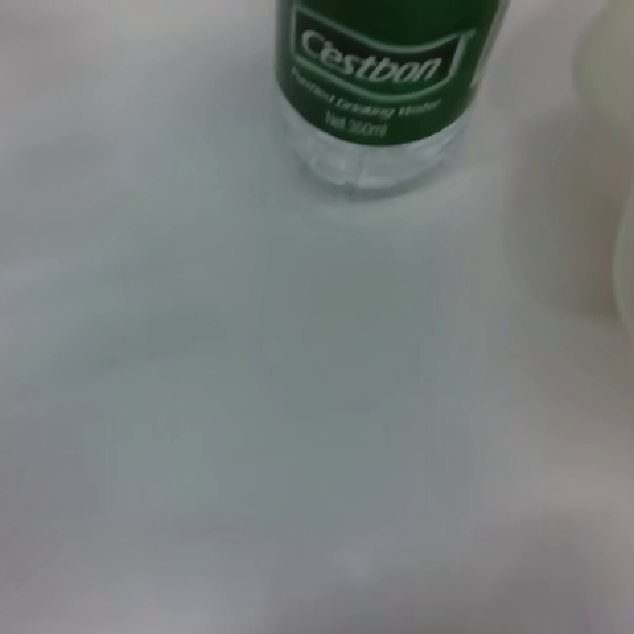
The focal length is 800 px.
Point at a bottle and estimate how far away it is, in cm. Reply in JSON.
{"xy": [379, 75], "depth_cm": 19.2}
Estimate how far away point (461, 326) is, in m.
0.229
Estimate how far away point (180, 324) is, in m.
0.230
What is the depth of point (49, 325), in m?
0.231
